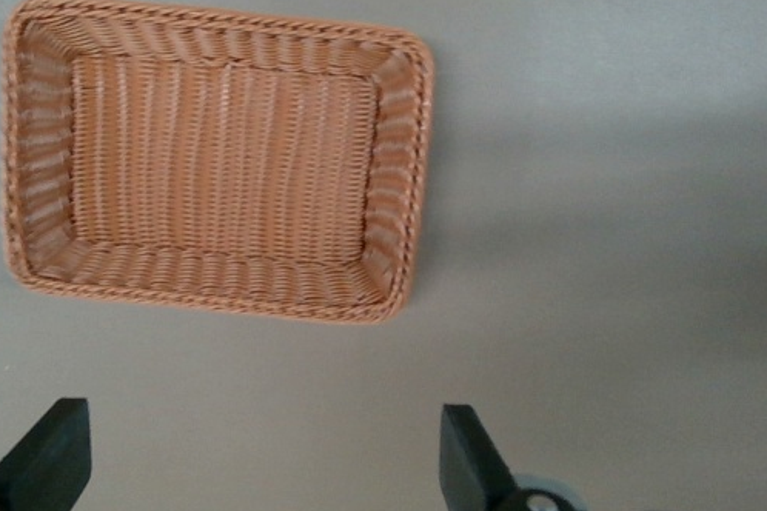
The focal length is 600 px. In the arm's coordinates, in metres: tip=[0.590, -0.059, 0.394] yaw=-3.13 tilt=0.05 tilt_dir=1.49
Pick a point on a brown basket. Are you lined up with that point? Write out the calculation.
Brown basket: pixel (216, 157)
Spot straight below the gripper: (294, 221)
Gap right in the picture ≈ -0.070 m
Gap up in the picture ≈ 0.061 m
Picture right, in the arm's axes = (cos(yaw), sin(yaw)) = (cos(-3.13), sin(-3.13)) = (-1.000, -0.012)
Picture up, in the arm's axes = (-sin(yaw), cos(yaw)) = (0.012, -1.000)
Move = gap right * picture right + gap up * picture up = -0.070 * (-1.000, -0.012) + 0.061 * (0.012, -1.000) = (0.071, -0.060) m
Goal = tip + move = (0.590, -0.059) + (0.071, -0.060) = (0.661, -0.119) m
Length of the move = sqrt(0.071^2 + (-0.060)^2) = 0.093 m
Lined up (within 0.02 m)? 0.093 >= 0.02, so no
